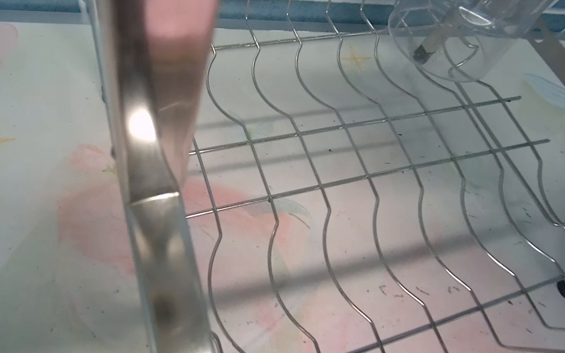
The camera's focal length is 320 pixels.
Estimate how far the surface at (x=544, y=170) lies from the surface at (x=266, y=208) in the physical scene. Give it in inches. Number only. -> 10.4
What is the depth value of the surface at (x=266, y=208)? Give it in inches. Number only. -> 9.5
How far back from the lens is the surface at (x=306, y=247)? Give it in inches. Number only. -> 9.4
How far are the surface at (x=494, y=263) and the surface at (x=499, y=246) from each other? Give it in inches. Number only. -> 0.7
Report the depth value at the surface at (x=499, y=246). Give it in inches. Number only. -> 11.7
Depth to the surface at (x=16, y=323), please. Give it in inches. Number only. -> 6.0
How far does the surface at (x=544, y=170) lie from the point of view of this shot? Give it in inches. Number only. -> 14.1
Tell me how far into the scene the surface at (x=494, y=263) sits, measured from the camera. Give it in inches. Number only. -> 11.3
